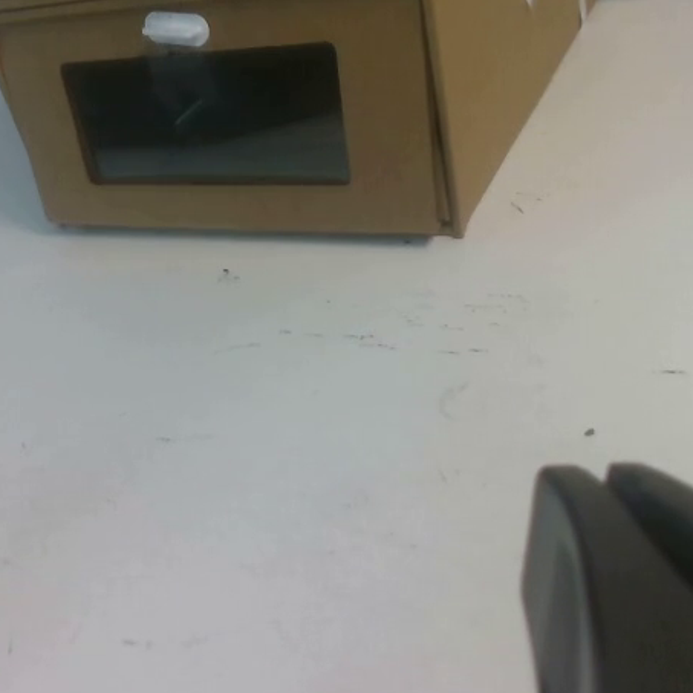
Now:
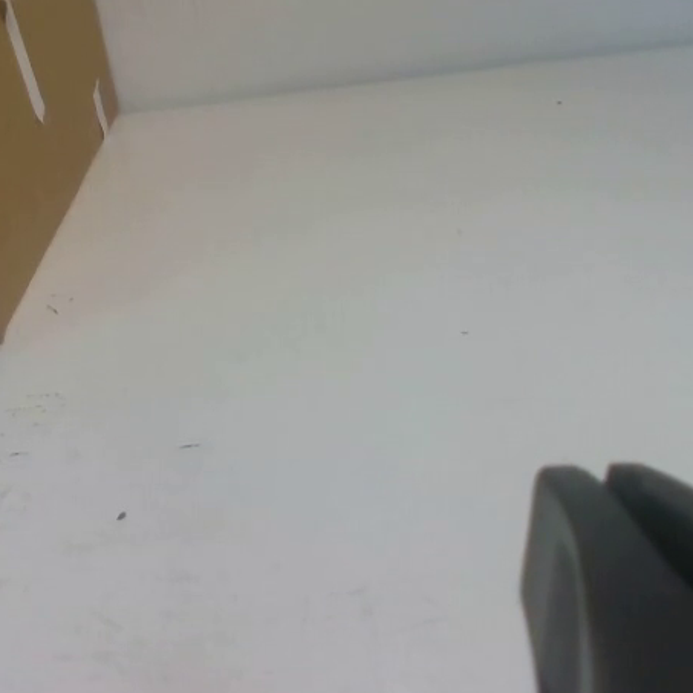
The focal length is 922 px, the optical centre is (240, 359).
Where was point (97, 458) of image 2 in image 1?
[562, 367]
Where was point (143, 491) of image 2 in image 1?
[614, 411]
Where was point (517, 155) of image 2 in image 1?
out of view
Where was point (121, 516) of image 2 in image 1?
[589, 432]
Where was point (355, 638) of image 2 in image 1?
out of view
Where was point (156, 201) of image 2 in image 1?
[640, 97]
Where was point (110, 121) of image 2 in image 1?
[590, 7]
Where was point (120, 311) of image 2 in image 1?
[592, 216]
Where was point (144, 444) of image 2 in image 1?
[617, 361]
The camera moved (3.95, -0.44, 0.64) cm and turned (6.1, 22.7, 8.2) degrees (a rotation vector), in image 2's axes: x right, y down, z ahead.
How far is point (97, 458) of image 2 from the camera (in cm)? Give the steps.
In image 1: (562, 367)
Lens distortion: small
Without the rotation = (562, 367) rotated by (-6.1, -22.7, -8.2) degrees = (191, 445)
Parallax in x = 191 - 97 = 94 px
Pixels from centre = 191 - 240 = -49 px
Depth = (focal length · move right - pixels from centre · move ahead) / parallax = (922 · 3.95 - (-49) · 0.64) / 94 = (3641.9 - (-31.36)) / 94 = 3673.26 / 94 = 39.1 cm
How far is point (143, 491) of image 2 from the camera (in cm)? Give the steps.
In image 1: (614, 411)
Lens distortion: small
Without the rotation = (614, 411) rotated by (-6.1, -22.7, -8.2) degrees = (242, 478)
Parallax in x = 242 - 143 = 99 px
Pixels from centre = 242 - 240 = 2 px
Depth = (focal length · move right - pixels from centre · move ahead) / parallax = (922 · 3.95 - 2 · 0.64) / 99 = (3641.9 - 1.28) / 99 = 3640.62 / 99 = 36.8 cm
